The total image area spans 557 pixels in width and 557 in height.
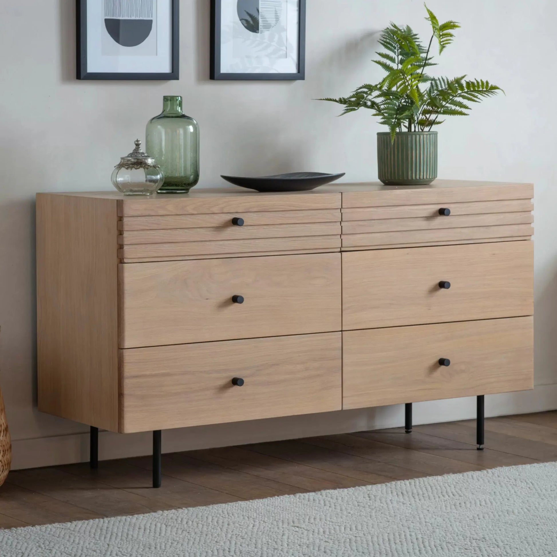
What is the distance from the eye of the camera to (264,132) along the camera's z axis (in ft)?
16.2

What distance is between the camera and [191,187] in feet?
14.4

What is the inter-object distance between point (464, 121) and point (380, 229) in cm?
111

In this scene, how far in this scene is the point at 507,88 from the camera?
18.0 ft

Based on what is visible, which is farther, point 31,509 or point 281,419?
point 281,419

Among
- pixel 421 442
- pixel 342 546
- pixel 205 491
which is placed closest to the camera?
pixel 342 546

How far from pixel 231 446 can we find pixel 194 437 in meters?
0.15

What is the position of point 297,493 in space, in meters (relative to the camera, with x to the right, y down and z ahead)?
(0.05, 0.56, 4.15)

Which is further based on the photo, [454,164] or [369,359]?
[454,164]

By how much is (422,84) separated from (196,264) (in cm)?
151

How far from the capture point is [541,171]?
5.63 metres

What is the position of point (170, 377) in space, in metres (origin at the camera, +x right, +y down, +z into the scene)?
(-0.28, 0.25, 4.05)

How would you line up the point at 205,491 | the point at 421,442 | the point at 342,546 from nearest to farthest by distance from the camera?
the point at 342,546, the point at 205,491, the point at 421,442

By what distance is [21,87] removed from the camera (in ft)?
14.3

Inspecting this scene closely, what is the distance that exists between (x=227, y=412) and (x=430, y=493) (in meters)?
0.57

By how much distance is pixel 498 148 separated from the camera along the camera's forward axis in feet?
18.0

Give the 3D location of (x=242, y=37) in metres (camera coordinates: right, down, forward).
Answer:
(-0.11, -0.73, 4.78)

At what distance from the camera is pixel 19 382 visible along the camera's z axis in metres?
4.47

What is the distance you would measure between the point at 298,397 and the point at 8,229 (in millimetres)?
928

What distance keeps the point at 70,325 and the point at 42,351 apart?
22 centimetres

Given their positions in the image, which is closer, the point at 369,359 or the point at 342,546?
the point at 342,546

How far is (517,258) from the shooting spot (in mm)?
4709

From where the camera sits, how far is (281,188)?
14.3 feet
